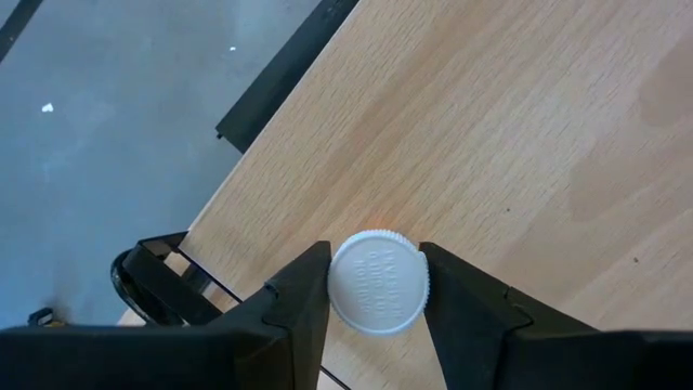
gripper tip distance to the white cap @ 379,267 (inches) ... 0.8
